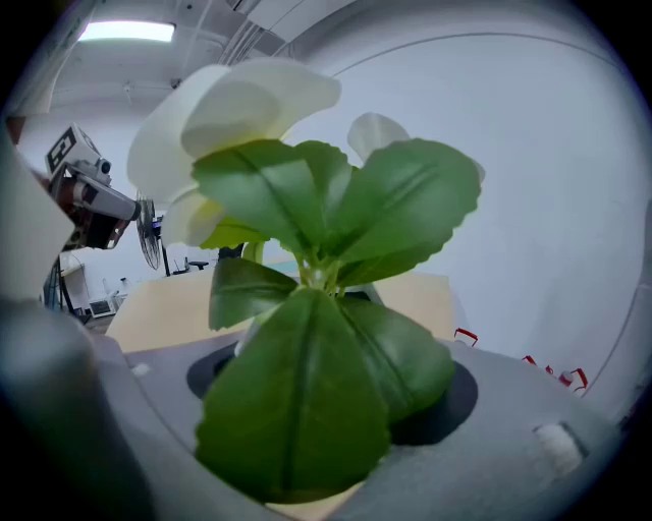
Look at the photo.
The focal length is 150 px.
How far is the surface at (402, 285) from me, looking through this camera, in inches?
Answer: Depth: 20.2 inches.
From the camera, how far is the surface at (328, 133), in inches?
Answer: Depth: 33.2 inches.
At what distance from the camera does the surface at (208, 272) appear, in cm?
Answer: I'd estimate 66.8 centimeters.
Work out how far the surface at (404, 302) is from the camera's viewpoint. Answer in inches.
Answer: About 15.4 inches from the camera.
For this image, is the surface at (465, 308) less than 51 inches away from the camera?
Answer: Yes.
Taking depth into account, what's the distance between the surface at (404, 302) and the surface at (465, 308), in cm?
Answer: 43.7 centimeters
